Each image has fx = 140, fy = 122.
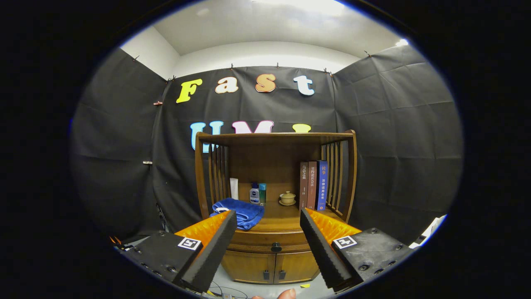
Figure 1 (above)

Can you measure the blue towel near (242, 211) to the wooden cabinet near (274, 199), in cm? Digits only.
32

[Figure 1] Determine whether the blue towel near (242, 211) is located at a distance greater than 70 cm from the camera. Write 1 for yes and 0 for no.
0

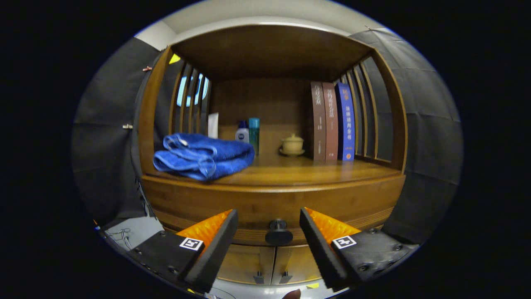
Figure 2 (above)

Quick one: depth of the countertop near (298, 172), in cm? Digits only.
25

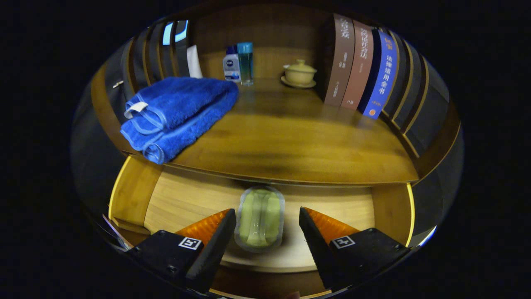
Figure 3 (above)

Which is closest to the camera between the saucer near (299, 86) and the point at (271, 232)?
point at (271, 232)

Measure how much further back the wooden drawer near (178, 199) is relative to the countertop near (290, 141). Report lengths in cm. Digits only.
5

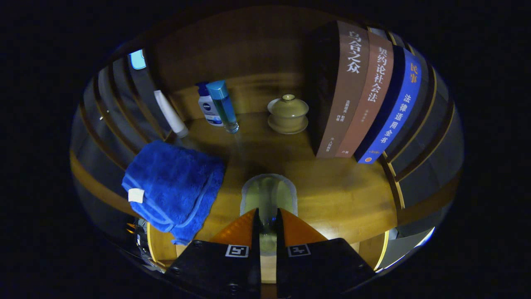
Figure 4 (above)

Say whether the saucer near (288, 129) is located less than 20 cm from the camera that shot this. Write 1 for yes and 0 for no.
0

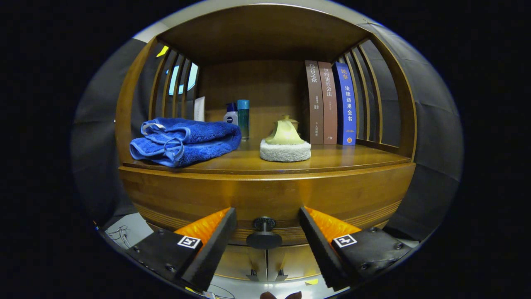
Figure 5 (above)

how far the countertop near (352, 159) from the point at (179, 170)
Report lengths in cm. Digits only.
23

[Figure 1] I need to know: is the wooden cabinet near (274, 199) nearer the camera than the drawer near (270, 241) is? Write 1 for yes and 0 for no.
0

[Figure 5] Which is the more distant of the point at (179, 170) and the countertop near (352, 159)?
countertop near (352, 159)

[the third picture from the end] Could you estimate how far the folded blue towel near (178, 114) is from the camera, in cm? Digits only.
13

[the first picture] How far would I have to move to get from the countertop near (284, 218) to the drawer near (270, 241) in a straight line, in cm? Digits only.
15

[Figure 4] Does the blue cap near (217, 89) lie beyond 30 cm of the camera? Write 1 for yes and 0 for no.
0

